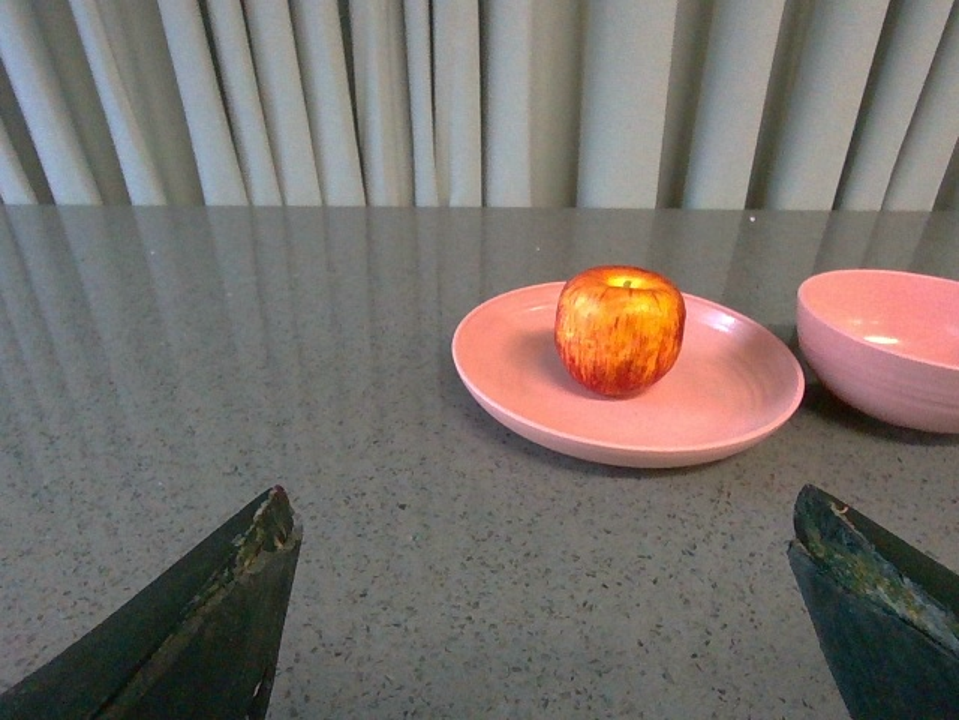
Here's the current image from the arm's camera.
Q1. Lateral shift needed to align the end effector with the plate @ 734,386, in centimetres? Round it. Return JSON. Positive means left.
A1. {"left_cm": -14}

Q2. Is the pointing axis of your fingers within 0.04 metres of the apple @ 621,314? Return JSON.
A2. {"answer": false}

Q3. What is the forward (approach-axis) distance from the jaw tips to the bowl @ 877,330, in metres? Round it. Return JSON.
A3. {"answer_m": 0.26}

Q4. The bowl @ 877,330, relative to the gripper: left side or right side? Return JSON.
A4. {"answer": "right"}

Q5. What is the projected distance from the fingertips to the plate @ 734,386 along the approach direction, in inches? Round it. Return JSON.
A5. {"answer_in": 9}

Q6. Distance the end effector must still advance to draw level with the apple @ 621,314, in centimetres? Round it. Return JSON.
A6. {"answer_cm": 20}

